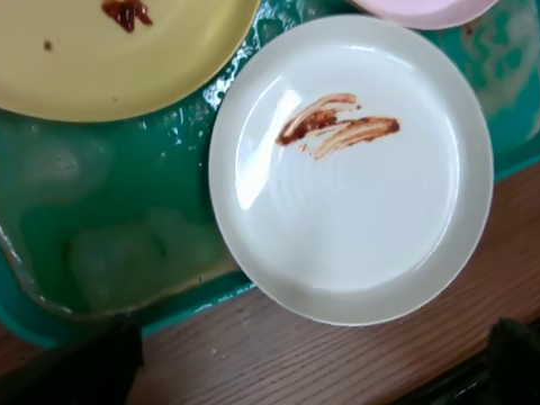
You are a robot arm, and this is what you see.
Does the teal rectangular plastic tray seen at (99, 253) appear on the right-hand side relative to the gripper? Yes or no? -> no
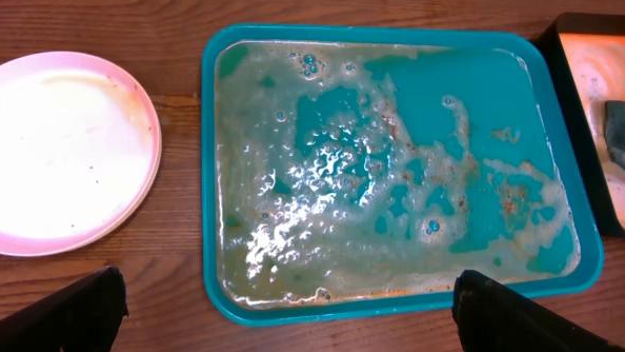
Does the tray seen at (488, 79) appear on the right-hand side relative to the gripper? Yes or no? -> yes
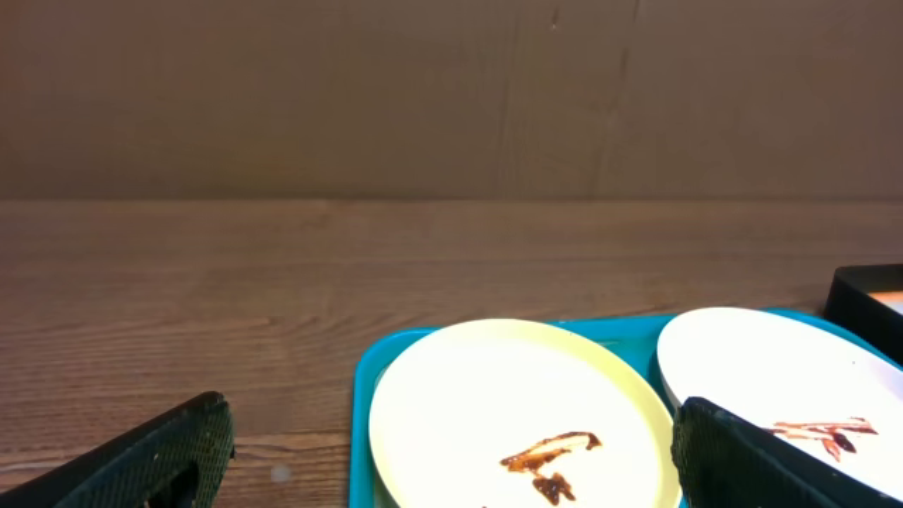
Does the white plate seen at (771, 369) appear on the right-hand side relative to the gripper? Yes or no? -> yes
